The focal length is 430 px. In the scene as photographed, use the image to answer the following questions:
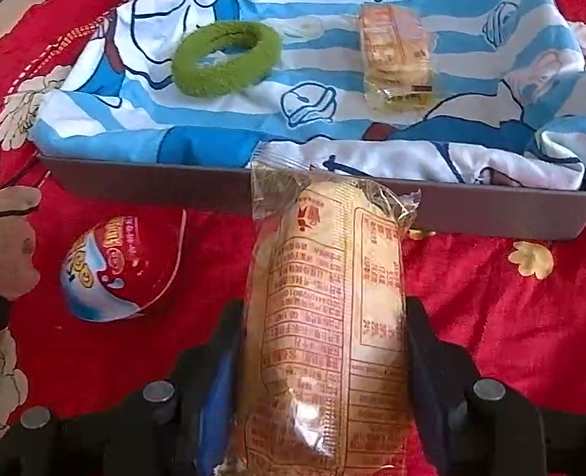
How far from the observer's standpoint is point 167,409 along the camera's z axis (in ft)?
0.244

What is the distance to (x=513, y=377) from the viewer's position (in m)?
0.143

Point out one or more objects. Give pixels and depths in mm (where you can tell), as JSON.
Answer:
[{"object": "green fuzzy hair band", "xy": [226, 58]}, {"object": "wrapped snack packet", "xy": [325, 339], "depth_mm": 93}, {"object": "small biscuit packet", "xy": [394, 56], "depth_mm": 210}, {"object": "shallow grey tray", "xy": [503, 212], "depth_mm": 162}]

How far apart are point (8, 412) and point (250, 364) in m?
0.183

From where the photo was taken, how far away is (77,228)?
0.235 metres

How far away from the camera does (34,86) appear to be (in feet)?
1.001

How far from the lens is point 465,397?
0.074 meters

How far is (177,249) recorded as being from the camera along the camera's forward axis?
0.629 feet

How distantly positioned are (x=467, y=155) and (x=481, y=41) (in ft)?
0.463

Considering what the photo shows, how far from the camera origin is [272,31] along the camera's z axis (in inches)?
10.22

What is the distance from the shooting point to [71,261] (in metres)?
0.179

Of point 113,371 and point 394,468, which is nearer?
point 394,468

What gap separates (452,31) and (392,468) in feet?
0.872

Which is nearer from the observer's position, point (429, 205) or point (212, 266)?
point (429, 205)

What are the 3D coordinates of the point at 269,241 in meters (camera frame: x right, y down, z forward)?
(-0.006, 0.001, 0.113)

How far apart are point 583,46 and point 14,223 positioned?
0.371 metres

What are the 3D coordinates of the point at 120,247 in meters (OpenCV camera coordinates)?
(-0.076, 0.005, 0.176)

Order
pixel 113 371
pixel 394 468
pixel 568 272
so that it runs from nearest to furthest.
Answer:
pixel 394 468
pixel 568 272
pixel 113 371
